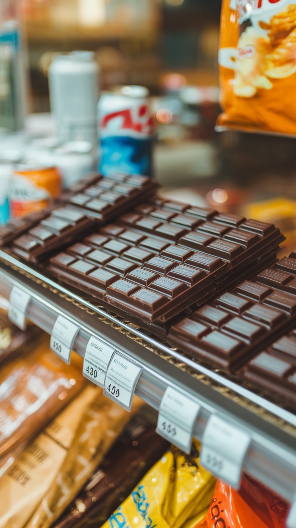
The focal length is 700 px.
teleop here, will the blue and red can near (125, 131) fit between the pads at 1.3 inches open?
No.

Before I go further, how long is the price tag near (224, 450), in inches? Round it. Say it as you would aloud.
Two inches.

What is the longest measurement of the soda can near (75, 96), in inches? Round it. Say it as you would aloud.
Five inches.

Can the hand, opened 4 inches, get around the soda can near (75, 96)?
Yes.

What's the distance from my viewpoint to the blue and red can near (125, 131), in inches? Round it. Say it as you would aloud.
Thirty-three inches.

